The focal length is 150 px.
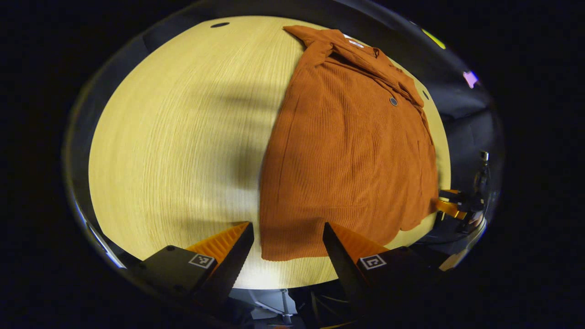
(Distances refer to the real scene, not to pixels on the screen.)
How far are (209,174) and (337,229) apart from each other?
158 millimetres

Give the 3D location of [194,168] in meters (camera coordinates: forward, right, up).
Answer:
(0.154, -0.121, -0.002)

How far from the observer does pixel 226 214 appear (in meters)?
0.157

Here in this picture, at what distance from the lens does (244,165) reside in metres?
0.165

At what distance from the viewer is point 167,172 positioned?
14.6 cm

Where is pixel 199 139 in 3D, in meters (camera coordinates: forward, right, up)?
(0.157, -0.117, 0.041)

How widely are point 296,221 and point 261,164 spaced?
87 millimetres

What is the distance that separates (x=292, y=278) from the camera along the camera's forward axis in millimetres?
168

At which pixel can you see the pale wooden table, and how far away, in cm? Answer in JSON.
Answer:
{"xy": [183, 137], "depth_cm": 15.3}

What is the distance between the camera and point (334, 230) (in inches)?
4.84

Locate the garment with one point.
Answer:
[347,155]

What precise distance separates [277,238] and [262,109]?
0.610ft

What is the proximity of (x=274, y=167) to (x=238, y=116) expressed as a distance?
87 mm

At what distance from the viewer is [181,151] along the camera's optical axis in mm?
152

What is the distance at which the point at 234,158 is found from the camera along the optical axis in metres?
0.164

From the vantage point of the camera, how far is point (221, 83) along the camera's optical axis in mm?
164
